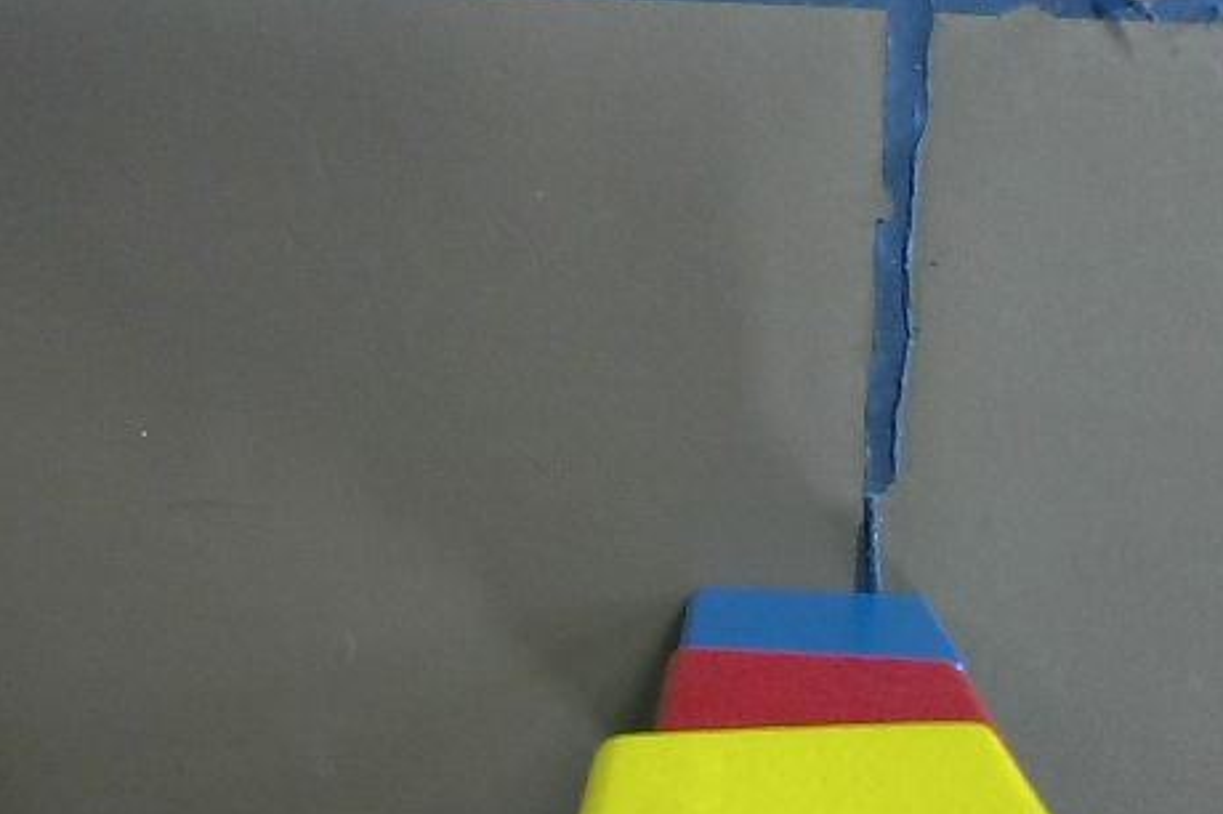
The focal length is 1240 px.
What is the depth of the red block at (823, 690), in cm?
19.5
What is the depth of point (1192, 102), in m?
0.253
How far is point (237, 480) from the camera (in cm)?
25.9
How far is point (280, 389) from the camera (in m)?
0.258
